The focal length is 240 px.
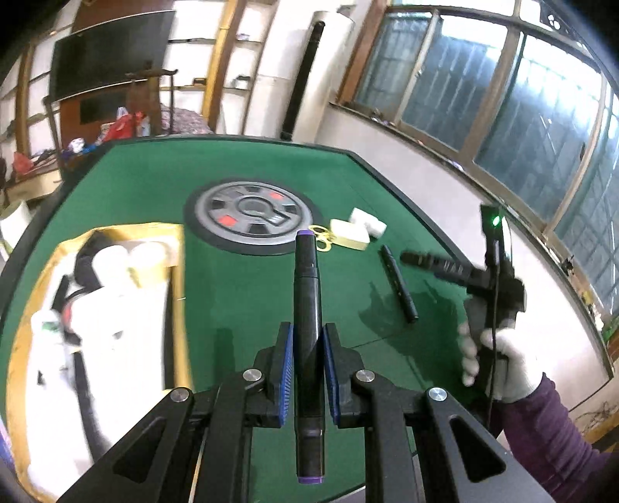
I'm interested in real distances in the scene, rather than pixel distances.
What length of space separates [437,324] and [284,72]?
238.1 centimetres

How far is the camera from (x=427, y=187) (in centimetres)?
117.0

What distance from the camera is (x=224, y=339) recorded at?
0.209m

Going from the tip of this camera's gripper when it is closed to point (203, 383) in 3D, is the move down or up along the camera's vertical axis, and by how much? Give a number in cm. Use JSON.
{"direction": "down", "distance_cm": 6.5}

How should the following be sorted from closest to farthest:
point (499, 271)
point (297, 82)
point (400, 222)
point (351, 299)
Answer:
1. point (499, 271)
2. point (351, 299)
3. point (400, 222)
4. point (297, 82)

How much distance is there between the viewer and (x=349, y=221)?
43.3 centimetres

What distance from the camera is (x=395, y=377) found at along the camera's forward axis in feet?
0.736

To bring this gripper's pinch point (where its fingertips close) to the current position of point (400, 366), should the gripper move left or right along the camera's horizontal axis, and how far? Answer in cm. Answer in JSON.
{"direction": "right", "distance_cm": 10.6}

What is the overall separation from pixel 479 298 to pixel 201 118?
2.172m

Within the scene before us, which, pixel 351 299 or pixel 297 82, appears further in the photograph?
pixel 297 82

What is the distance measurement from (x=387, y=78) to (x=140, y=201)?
2.041 metres

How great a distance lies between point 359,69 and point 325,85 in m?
0.381

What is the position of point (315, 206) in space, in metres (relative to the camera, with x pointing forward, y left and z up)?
(0.441, -0.019, 0.114)

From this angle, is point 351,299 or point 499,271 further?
point 351,299

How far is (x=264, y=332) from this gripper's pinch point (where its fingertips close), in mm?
109

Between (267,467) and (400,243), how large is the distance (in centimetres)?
41.7

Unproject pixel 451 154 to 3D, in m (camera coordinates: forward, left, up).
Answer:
(1.066, -0.836, 0.647)

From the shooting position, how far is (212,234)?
309 mm

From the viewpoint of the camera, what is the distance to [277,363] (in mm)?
84

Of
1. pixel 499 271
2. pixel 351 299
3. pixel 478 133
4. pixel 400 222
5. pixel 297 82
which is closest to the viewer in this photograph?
pixel 499 271

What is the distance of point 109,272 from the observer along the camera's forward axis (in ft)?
0.536

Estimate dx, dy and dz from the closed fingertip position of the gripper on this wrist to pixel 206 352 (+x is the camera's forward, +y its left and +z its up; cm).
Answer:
(6.3, 9.1, -4.3)

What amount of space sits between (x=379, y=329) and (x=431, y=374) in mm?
89

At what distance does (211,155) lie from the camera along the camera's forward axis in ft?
1.661

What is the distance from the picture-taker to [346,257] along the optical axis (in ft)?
1.153

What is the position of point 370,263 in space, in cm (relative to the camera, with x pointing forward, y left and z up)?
(35.7, -9.9, 0.6)

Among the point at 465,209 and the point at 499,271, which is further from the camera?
the point at 465,209
